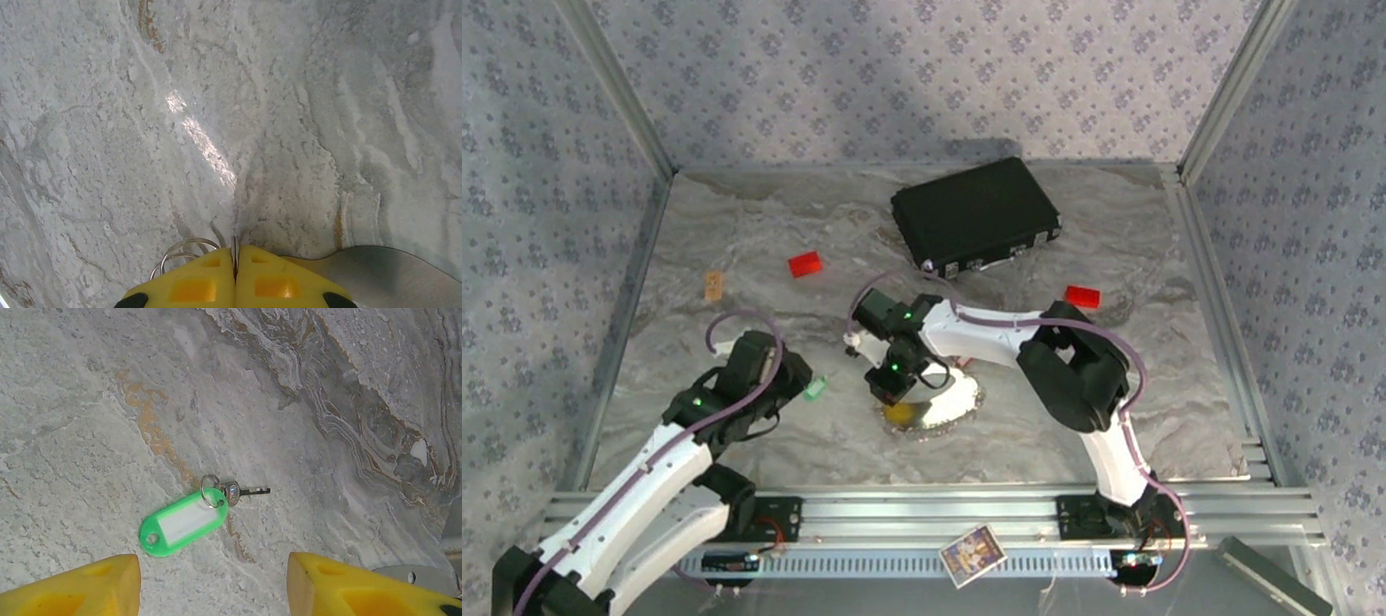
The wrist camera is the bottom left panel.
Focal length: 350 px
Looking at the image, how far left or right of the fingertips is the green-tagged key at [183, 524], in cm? 1.4 cm to the left, roughly.
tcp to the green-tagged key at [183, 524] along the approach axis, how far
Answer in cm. That'd be 7.1 cm.
